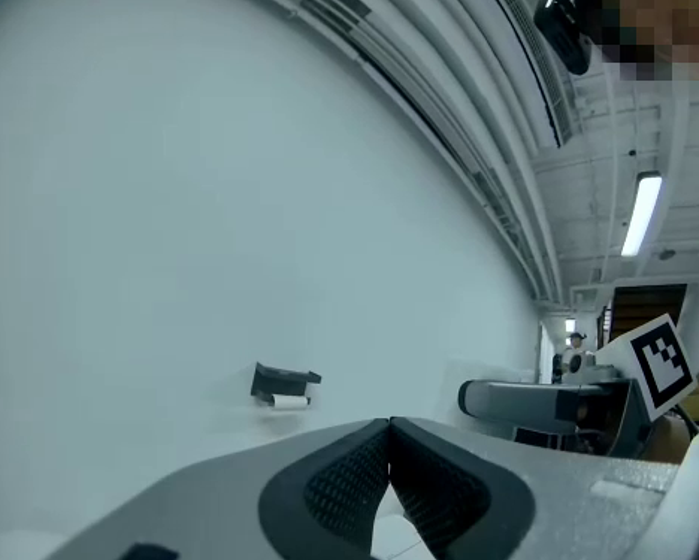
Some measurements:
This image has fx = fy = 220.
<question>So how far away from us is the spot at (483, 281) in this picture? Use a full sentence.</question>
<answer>Seen from the camera, the spot at (483, 281) lies at a depth of 1753 mm.</answer>
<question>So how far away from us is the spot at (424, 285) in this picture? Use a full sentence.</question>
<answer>Seen from the camera, the spot at (424, 285) lies at a depth of 1189 mm.</answer>
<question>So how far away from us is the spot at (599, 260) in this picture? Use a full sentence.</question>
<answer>Seen from the camera, the spot at (599, 260) lies at a depth of 2131 mm.</answer>
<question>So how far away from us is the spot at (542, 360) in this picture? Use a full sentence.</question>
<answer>Seen from the camera, the spot at (542, 360) lies at a depth of 3775 mm.</answer>
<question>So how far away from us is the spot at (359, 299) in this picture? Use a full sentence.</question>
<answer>Seen from the camera, the spot at (359, 299) lies at a depth of 903 mm.</answer>
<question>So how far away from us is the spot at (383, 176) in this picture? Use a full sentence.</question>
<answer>Seen from the camera, the spot at (383, 176) lies at a depth of 1083 mm.</answer>
